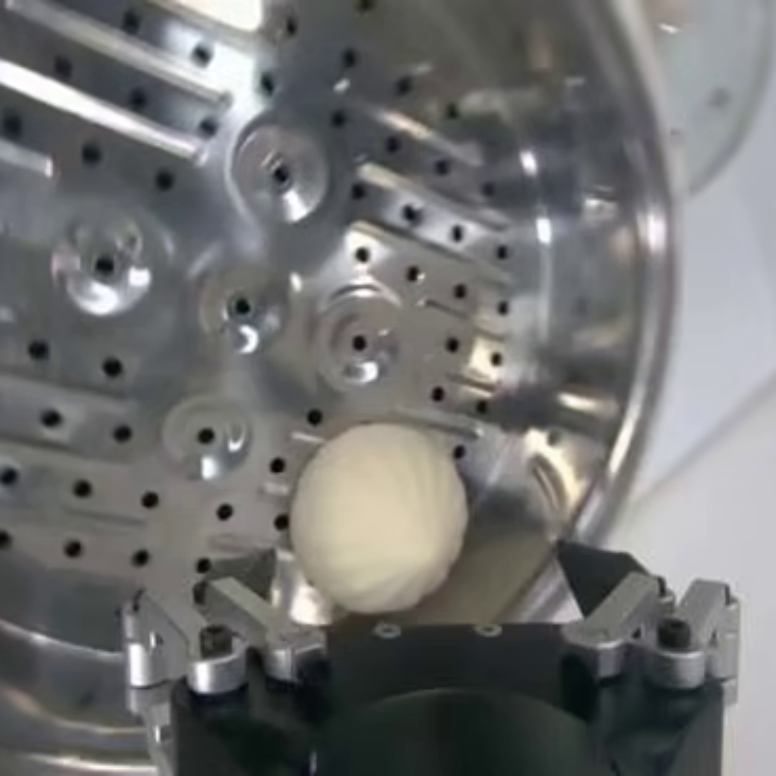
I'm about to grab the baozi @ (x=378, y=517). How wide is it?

7.2 cm

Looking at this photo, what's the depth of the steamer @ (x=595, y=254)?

28.5 cm

